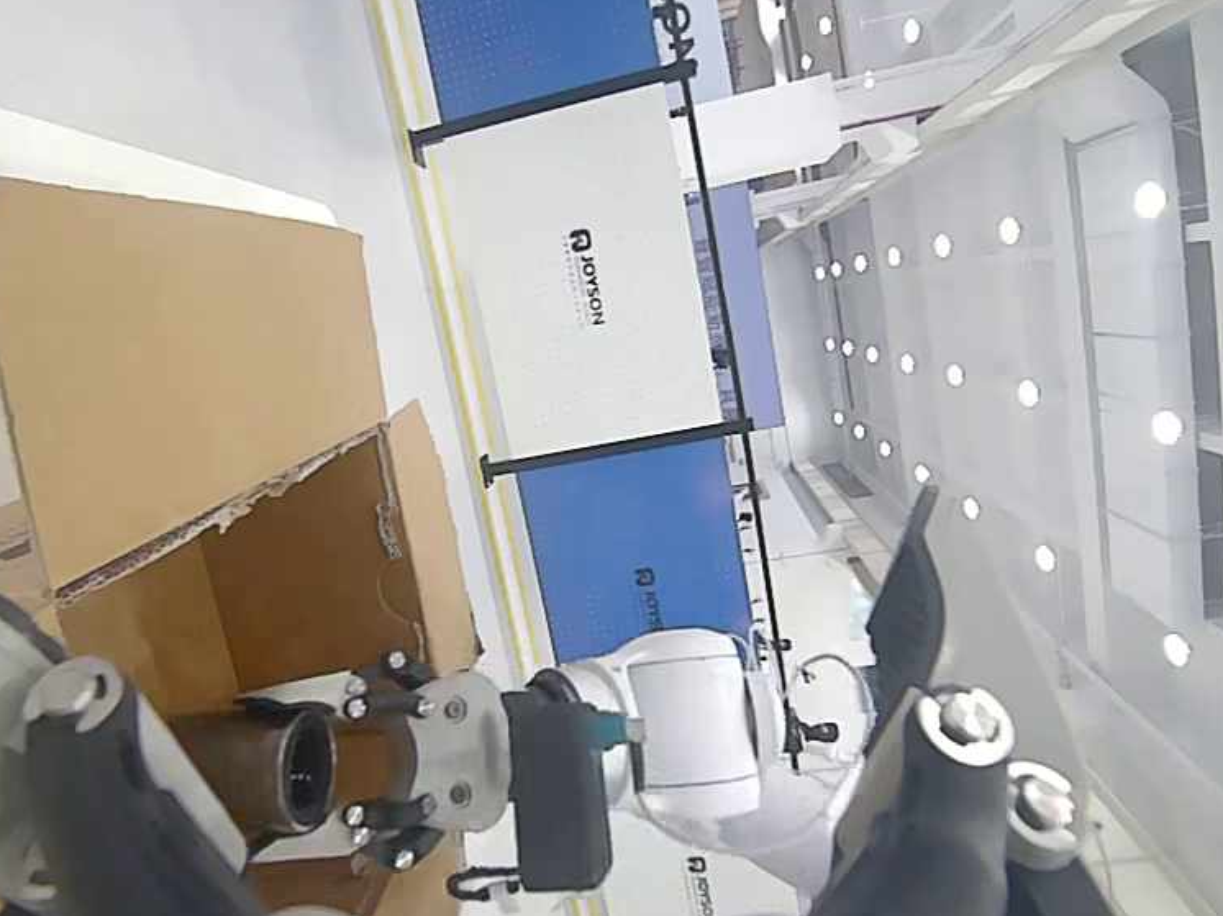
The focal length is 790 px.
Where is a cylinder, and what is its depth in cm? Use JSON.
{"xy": [269, 769], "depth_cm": 33.1}
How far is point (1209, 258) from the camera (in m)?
4.15
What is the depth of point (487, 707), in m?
0.39
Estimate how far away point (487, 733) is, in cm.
38.0
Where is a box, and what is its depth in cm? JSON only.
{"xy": [227, 516], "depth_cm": 33.4}
